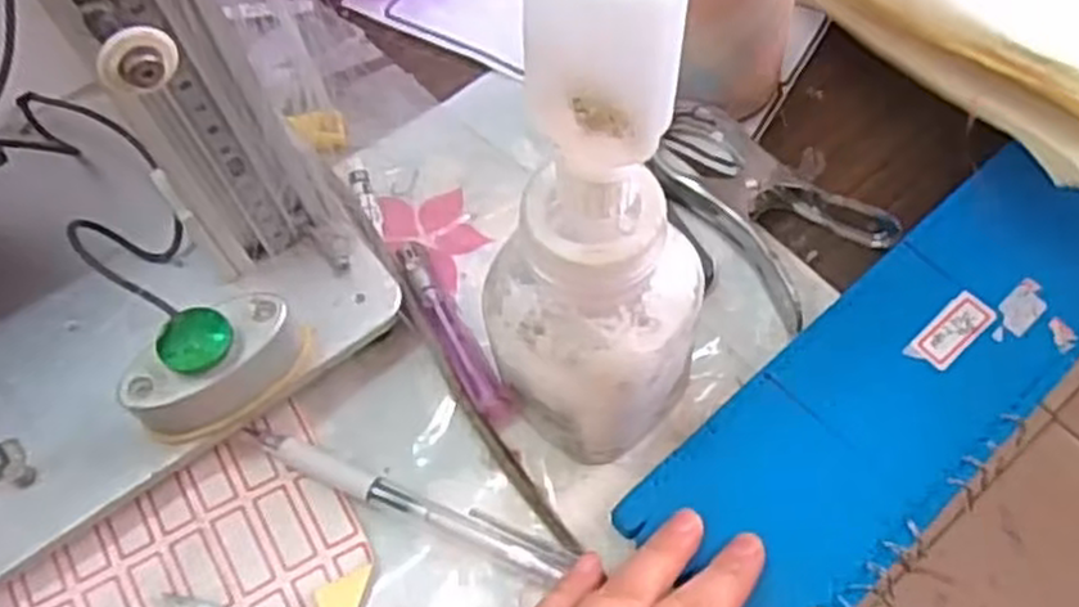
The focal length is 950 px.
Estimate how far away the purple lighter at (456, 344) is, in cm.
36.1
